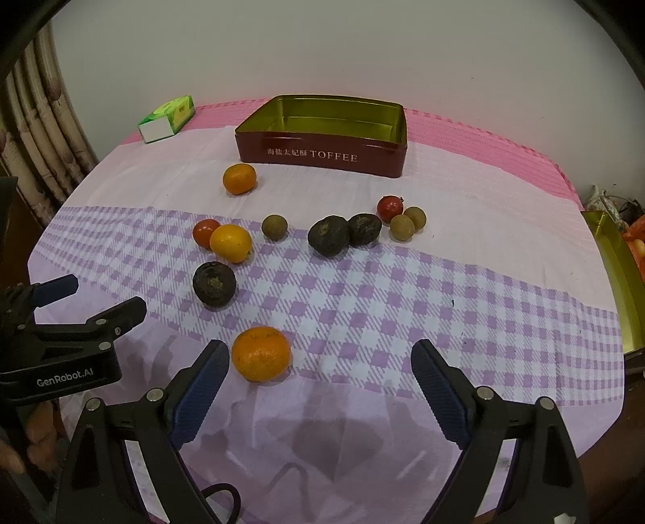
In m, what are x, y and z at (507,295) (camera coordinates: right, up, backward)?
(0.187, -0.020, -0.199)

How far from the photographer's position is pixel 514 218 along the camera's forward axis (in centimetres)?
25.8

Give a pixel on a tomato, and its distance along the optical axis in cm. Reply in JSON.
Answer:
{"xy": [205, 232], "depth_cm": 21.5}

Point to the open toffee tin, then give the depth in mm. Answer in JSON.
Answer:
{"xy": [322, 136], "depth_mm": 265}

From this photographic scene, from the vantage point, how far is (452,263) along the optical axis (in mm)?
220

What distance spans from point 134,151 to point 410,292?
0.638 metres

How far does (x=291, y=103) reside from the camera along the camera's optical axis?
36.2 cm

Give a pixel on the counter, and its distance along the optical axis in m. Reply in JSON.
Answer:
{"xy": [504, 225], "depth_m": 0.249}

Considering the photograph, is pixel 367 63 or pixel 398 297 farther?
pixel 367 63

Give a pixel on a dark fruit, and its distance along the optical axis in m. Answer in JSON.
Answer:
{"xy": [214, 283], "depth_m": 0.186}

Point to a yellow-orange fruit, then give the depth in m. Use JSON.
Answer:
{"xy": [231, 244], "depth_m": 0.202}

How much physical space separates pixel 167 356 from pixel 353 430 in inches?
6.24

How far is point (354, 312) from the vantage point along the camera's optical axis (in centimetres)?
19.7

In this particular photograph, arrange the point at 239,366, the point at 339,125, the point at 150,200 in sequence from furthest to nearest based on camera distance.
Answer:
the point at 339,125 > the point at 150,200 > the point at 239,366

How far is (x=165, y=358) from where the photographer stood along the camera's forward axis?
16.9 centimetres

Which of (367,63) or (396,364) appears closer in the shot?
(396,364)

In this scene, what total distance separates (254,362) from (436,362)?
0.110 meters

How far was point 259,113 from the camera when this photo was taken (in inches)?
12.99

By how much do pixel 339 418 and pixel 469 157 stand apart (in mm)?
426

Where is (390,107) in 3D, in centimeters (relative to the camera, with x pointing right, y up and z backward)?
(11.3, 27.8, -33.0)

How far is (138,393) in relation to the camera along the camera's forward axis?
0.149 meters

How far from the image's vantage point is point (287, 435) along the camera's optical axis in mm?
146
